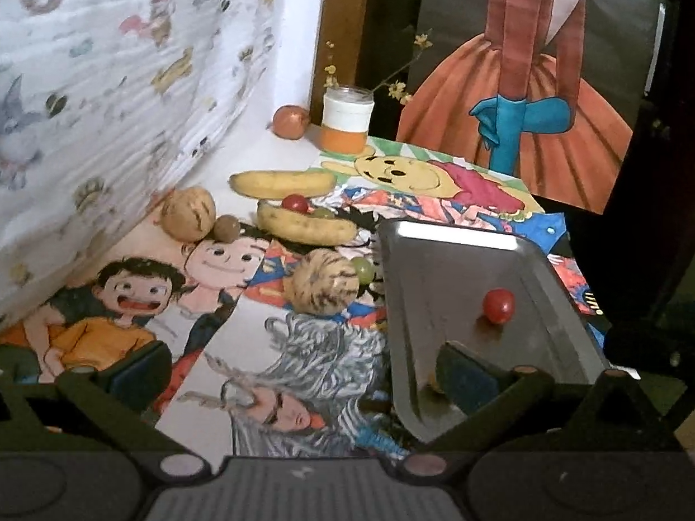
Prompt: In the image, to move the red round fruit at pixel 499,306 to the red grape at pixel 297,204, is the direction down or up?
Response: up

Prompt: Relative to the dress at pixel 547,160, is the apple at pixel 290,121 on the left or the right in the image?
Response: left

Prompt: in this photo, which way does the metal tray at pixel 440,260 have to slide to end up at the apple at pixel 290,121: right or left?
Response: left

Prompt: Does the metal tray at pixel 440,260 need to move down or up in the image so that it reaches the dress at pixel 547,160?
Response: up

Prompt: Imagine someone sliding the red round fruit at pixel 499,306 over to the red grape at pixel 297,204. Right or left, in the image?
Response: left

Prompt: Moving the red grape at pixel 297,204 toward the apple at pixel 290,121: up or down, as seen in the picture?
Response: up

